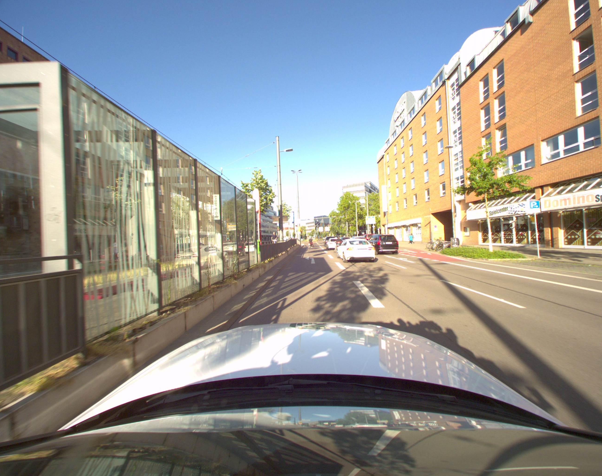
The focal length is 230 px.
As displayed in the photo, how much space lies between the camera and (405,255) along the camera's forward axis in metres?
18.1

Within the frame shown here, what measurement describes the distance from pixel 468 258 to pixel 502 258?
2.00m

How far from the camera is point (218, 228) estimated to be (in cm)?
569

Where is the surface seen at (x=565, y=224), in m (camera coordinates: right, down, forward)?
(19.03, -0.93, 15.88)

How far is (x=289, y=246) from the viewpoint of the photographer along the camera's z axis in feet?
72.4

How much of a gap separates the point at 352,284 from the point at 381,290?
1048 millimetres

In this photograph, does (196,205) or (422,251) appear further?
(422,251)

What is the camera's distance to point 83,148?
234cm

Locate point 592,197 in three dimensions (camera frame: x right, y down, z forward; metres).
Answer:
(17.33, -2.35, 13.06)

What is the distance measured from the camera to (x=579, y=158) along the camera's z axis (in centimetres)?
1404

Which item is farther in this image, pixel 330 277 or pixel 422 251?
pixel 422 251

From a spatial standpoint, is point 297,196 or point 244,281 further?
point 297,196

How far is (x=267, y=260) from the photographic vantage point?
1070cm

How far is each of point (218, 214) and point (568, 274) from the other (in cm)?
1268

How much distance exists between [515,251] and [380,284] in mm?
15597

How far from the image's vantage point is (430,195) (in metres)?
32.2

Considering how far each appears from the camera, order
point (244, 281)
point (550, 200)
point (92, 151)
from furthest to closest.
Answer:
point (550, 200) → point (244, 281) → point (92, 151)

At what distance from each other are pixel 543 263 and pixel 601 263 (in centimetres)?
178

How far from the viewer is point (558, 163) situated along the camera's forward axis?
1523 centimetres

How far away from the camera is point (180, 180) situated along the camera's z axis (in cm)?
408

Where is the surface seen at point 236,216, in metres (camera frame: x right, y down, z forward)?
(-1.98, -0.66, 6.95)

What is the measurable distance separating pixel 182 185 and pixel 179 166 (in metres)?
0.33

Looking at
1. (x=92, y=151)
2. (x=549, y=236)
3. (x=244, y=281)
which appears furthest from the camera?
(x=549, y=236)
